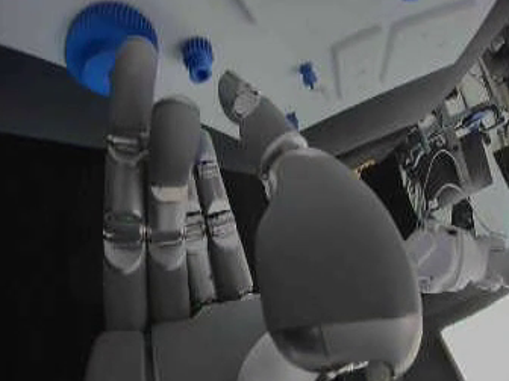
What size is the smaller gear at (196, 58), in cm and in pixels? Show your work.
Real size: about 2.6 cm
Edges: (196, 37), (196, 82)
Size in the image = 82 - 37 = 45 px
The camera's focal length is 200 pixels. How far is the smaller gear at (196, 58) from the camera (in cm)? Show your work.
Distance from the camera = focal length * real size / size in the image = 200 * 2.6 / 45 = 11.6 cm
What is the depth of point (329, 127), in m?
0.408
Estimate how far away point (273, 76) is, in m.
0.192
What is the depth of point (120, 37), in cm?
8.7
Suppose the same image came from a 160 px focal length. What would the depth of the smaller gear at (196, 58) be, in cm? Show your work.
Distance from the camera = focal length * real size / size in the image = 160 * 2.6 / 45 = 9.2 cm
